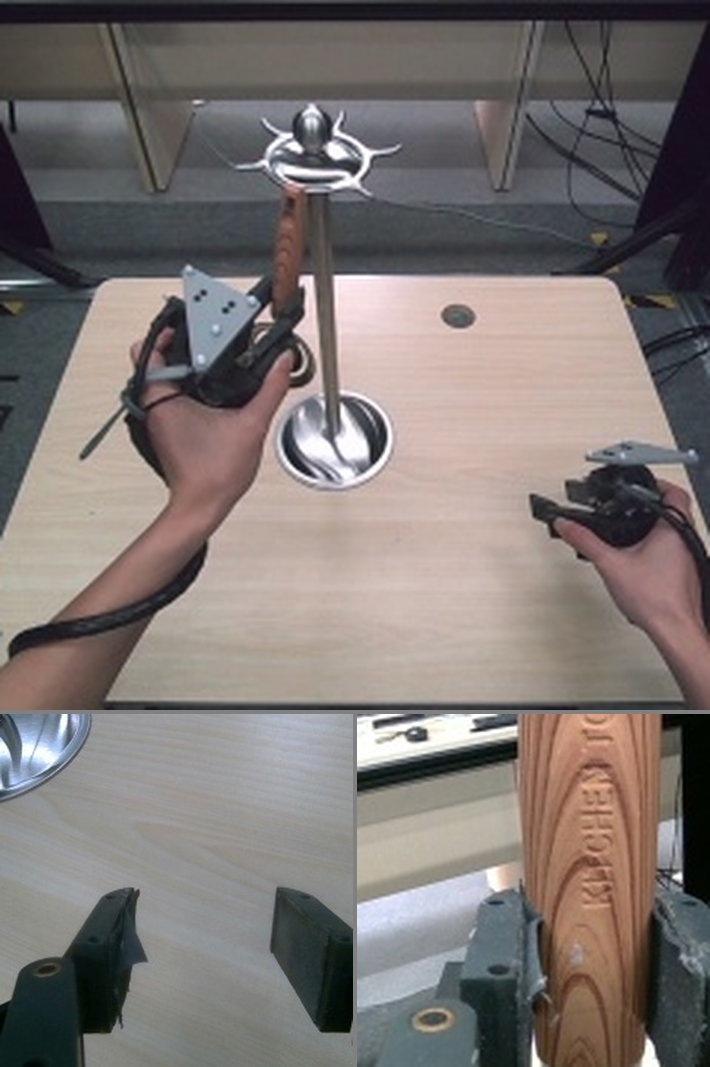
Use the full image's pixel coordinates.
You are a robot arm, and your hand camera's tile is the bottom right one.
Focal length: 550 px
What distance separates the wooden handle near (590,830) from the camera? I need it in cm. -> 9.4 centimetres
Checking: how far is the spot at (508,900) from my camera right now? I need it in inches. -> 4.5 inches
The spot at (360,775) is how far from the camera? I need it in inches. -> 51.0 inches
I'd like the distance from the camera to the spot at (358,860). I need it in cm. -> 185.1 centimetres
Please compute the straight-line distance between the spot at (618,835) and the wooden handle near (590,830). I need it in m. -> 0.005 metres
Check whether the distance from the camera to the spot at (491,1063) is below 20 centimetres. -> yes
